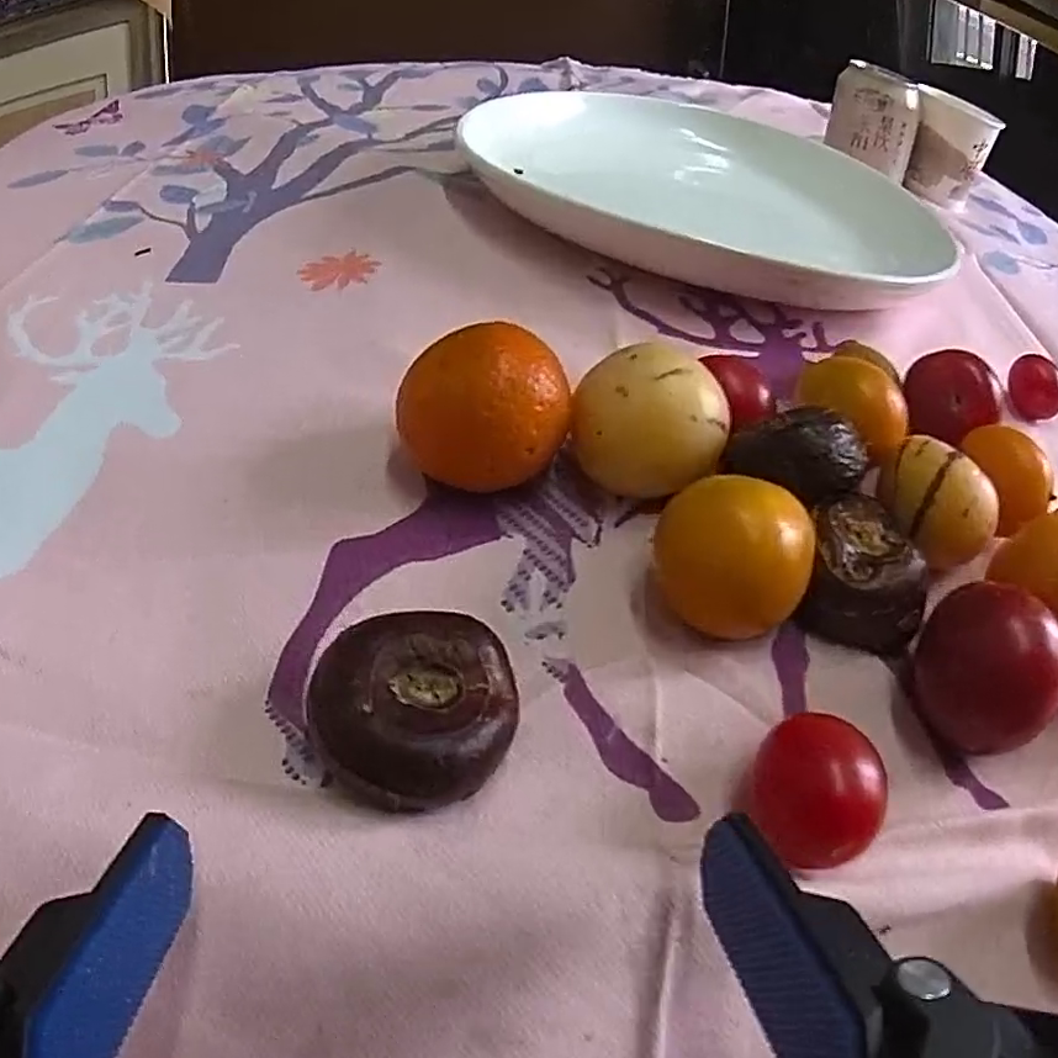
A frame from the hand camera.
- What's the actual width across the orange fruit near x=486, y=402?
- Looks like 1.8 inches.
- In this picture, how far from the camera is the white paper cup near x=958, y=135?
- Roughly 13.9 inches from the viewpoint.
